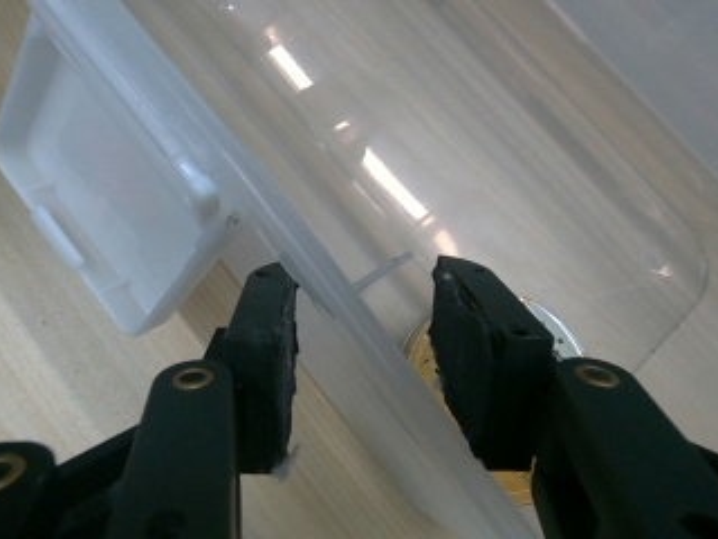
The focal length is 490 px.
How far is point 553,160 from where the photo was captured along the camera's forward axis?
0.749 feet

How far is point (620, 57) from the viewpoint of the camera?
0.255 meters

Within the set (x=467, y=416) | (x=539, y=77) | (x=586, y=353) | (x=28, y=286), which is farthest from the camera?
(x=539, y=77)

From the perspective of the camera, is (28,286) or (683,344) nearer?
(28,286)

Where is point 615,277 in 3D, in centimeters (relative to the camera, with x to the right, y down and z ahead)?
(11.0, 0.3, 21.8)

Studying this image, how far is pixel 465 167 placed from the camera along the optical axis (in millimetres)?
217

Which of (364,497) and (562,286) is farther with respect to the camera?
(562,286)

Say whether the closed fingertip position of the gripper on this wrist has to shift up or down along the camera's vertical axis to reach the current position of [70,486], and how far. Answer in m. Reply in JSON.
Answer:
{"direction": "down", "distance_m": 0.020}

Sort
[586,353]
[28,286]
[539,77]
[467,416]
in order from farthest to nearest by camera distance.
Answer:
[539,77] > [586,353] > [28,286] > [467,416]

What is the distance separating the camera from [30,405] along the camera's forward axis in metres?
0.156

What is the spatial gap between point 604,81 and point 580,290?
111mm

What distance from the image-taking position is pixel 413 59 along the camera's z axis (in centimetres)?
22.8

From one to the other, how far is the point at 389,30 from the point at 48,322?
192mm

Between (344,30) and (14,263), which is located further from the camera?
(344,30)

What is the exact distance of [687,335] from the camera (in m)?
0.218

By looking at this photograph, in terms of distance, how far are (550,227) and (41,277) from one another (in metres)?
0.205

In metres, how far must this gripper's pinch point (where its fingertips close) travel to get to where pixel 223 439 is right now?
0.060

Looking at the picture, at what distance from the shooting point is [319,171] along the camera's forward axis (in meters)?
0.202

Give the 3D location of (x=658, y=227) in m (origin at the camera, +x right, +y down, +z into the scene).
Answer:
(0.135, -0.019, 0.230)

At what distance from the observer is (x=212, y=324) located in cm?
17.6

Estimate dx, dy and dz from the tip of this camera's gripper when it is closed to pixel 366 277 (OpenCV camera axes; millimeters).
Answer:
(3, -3, 81)

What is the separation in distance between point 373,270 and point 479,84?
107mm

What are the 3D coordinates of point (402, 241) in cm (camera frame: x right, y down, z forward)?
(1.7, -1.1, 20.1)

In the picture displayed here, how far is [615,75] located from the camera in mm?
251

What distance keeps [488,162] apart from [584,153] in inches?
1.94

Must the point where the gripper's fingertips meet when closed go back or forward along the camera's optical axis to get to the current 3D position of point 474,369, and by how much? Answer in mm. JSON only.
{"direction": "back", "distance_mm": 30}
